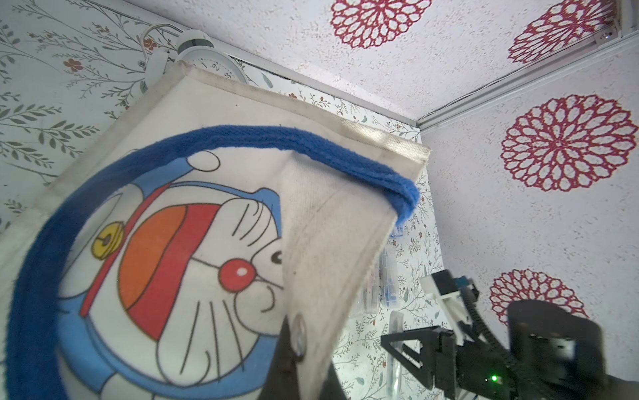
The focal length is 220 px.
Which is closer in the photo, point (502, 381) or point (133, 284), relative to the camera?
point (133, 284)

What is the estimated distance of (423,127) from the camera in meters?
0.758

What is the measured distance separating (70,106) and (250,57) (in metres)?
0.268

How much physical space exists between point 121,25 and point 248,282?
0.381 m

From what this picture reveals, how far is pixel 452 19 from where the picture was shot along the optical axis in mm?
407

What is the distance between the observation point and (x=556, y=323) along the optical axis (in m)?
0.232

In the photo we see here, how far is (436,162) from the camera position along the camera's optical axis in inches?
29.54

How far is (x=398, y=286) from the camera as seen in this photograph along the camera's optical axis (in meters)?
0.502

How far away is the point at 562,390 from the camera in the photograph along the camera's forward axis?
21.4cm

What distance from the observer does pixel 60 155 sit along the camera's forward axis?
23.6 centimetres

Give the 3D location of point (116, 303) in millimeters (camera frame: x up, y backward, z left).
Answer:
(-49, -111, 94)

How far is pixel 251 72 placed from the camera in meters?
0.394

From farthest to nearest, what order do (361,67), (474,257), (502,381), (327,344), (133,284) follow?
(474,257), (361,67), (502,381), (133,284), (327,344)

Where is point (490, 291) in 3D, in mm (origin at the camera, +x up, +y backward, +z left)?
(-247, -630, -531)

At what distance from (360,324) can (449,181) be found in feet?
1.793

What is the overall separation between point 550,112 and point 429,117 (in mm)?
276

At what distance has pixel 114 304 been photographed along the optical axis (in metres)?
0.111

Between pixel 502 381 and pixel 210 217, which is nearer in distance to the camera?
pixel 210 217

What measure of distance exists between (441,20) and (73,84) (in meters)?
0.567

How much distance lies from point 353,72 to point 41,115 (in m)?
0.517

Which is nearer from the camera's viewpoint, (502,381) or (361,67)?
(502,381)

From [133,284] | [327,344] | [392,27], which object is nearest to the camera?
[327,344]

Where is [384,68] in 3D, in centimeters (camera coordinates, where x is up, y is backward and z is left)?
(27.8, -51.0, -18.4)
